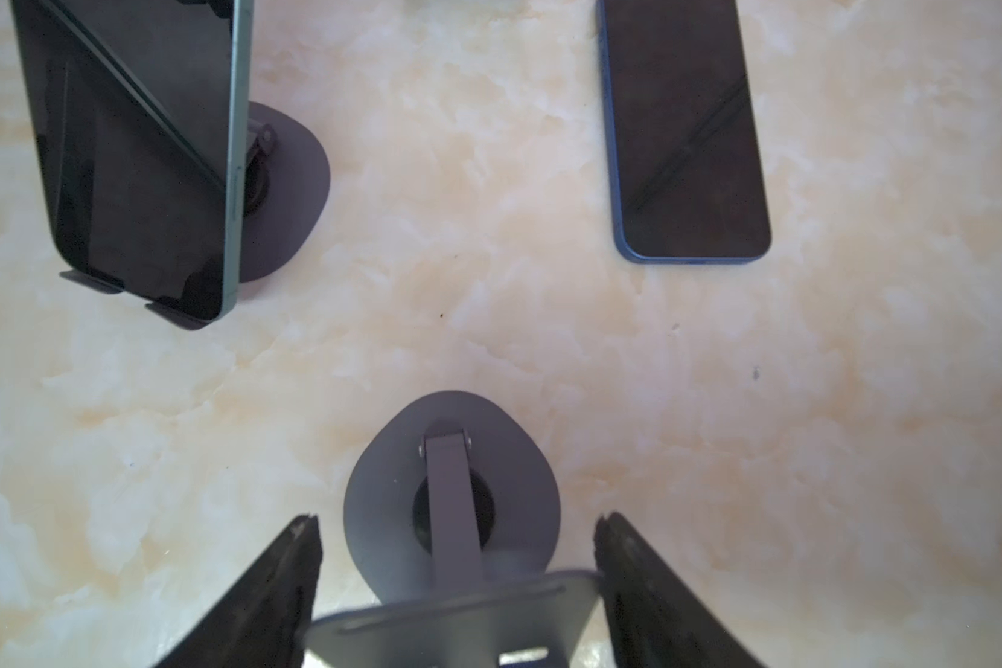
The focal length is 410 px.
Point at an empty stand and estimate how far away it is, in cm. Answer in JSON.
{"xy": [381, 476], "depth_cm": 16.2}
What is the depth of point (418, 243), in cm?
18.8
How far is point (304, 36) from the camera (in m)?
0.210
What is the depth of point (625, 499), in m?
0.168
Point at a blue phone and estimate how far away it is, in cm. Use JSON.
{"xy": [686, 119], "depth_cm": 19.8}
